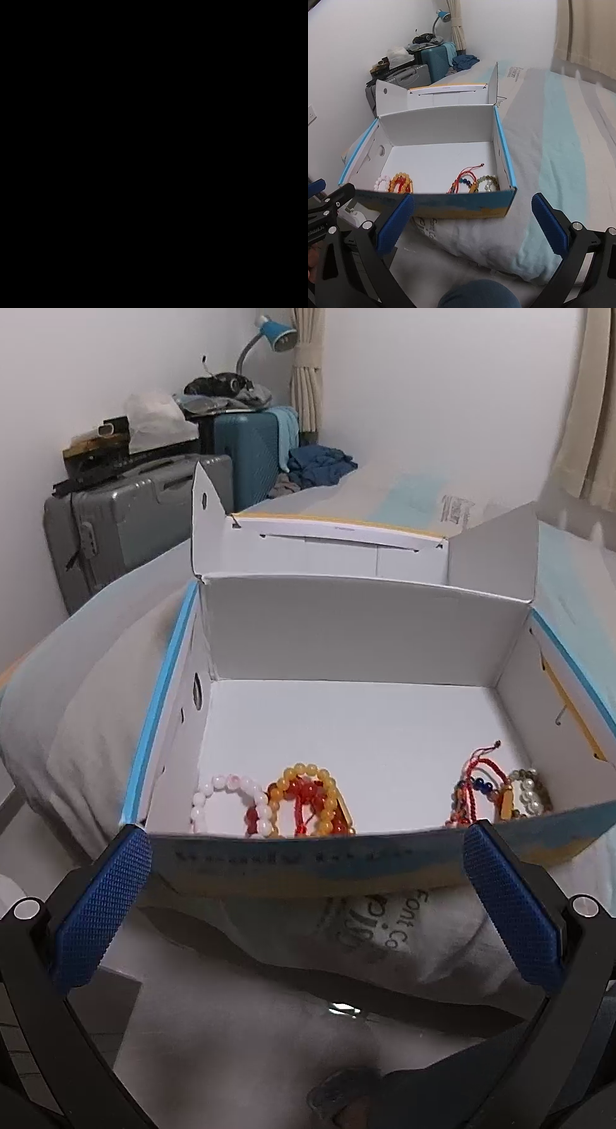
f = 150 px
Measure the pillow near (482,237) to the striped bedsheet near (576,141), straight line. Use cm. 42.5 cm.
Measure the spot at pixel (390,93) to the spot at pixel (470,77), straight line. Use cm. 68.8 cm.
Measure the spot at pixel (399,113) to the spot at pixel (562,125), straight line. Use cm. 56.7 cm.
